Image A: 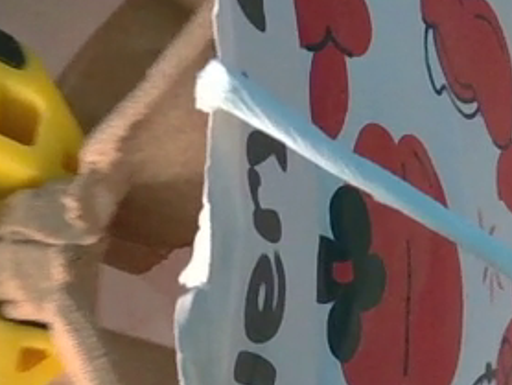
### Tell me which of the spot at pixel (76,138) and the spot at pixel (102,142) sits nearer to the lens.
The spot at pixel (102,142)

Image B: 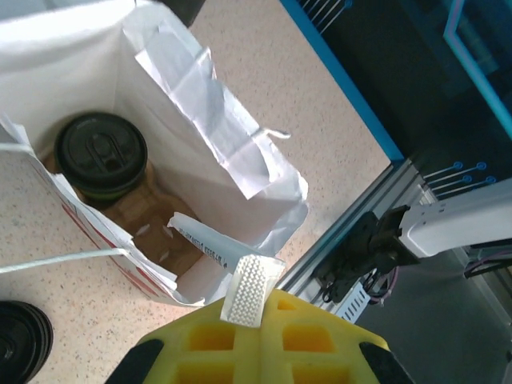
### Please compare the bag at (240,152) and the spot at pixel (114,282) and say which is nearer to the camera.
The bag at (240,152)

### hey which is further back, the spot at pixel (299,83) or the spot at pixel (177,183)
The spot at pixel (299,83)

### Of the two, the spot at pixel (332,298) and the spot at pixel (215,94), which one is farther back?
The spot at pixel (332,298)

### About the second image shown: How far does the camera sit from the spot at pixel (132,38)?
25 centimetres

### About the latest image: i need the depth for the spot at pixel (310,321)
7 centimetres

